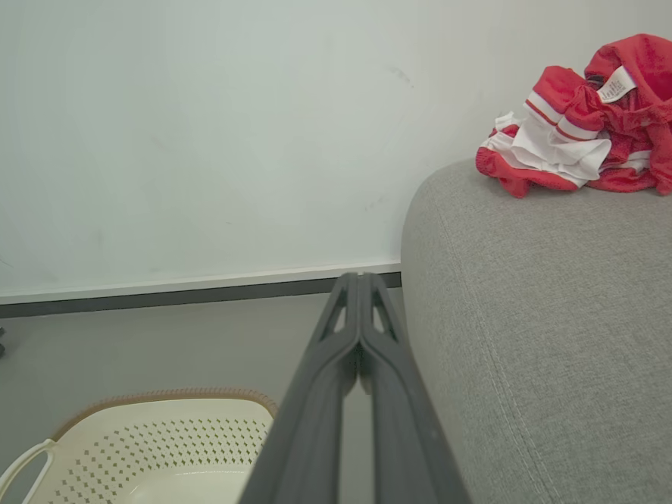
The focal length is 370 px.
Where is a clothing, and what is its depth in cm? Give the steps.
Pixel: (607, 121)
Edge pixels: (606, 44), (608, 190)
Size in pixels = sqrt((608 - 606)^2 + (190 - 44)^2) = 146 px
Real size ≈ 13.4 cm
Distance = focal length * real size / size in pixels = 370 * 13.4 / 146 = 34.0 cm
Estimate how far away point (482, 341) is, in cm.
27.9
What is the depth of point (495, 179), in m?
0.431
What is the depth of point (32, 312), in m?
0.874
